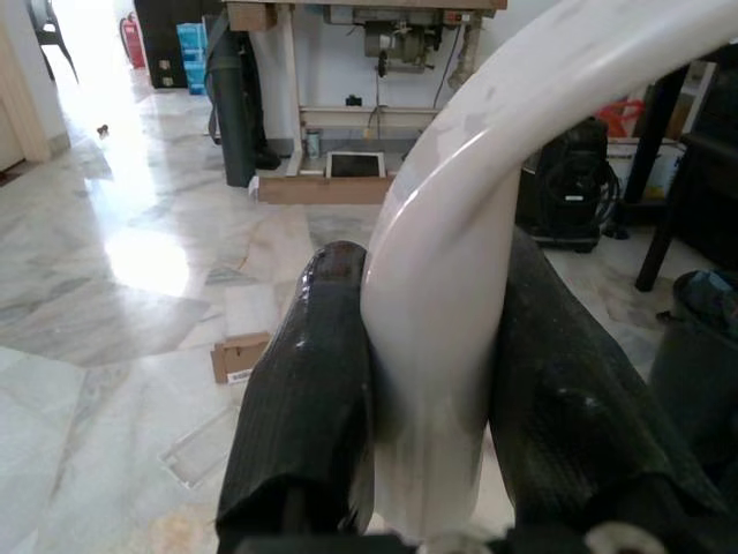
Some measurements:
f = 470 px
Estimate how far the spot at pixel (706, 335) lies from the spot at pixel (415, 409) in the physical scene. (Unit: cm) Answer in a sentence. The straight-line distance between the spot at pixel (415, 409) and the spot at pixel (706, 335) is 97.6 cm.
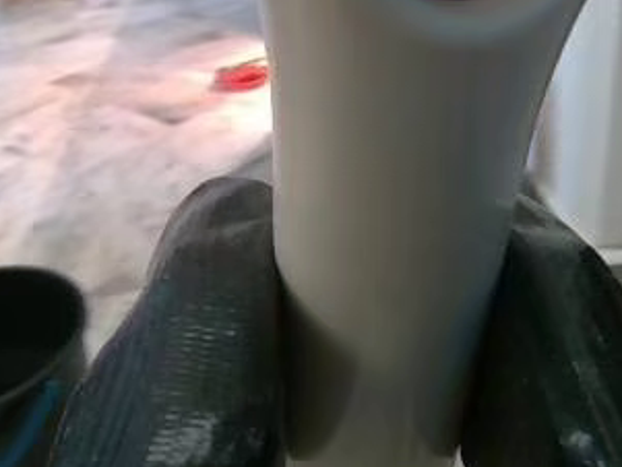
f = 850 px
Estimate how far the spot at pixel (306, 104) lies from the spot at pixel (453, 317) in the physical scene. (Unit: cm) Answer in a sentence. The straight-line distance between the spot at pixel (453, 317) and the spot at pixel (306, 104) is 2.3 cm.
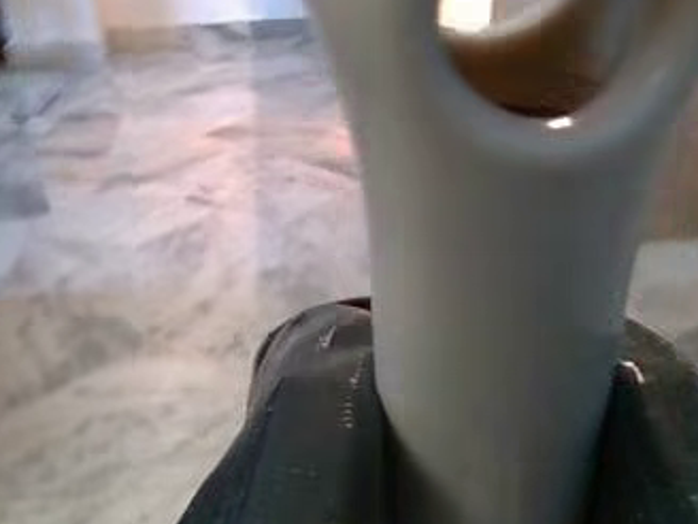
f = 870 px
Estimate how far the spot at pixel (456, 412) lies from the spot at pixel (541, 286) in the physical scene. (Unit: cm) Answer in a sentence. The straight-line distance between the spot at pixel (541, 286) and the spot at pixel (456, 412) is 1.3 cm.
